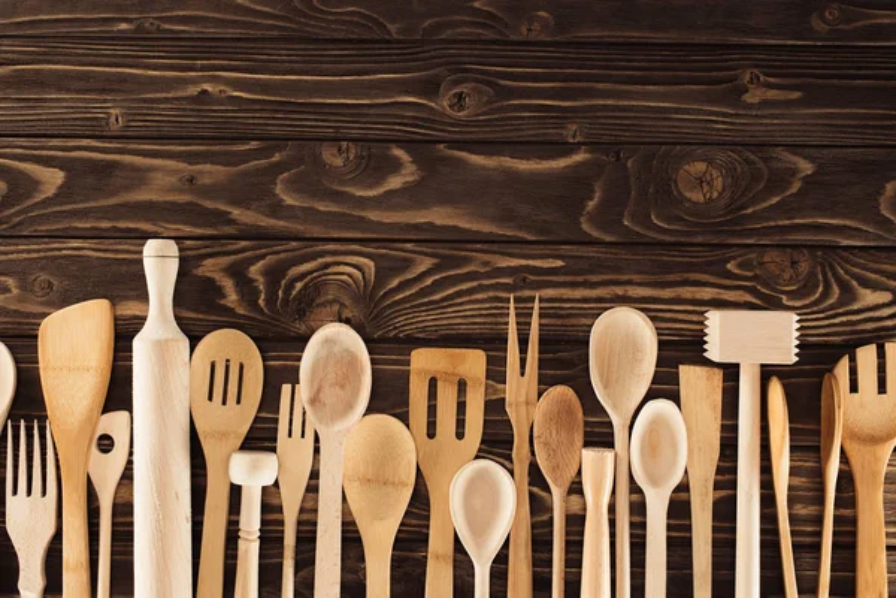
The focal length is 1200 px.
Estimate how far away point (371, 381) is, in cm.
103.6
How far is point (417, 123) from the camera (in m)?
1.041
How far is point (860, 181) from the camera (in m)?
1.040
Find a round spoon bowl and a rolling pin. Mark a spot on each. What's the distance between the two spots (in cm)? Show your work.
Round spoon bowl: pixel (335, 377), depth ≈ 103.2 cm
Rolling pin: pixel (160, 437), depth ≈ 100.1 cm
Offset across the image ≈ 15.1 cm
Depth offset = 103.2 - 100.1 = 3.1 cm
Straight-line distance = sqrt(offset across the image^2 + depth offset^2) = sqrt(15.1^2 + 3.1^2) = 15.4 cm
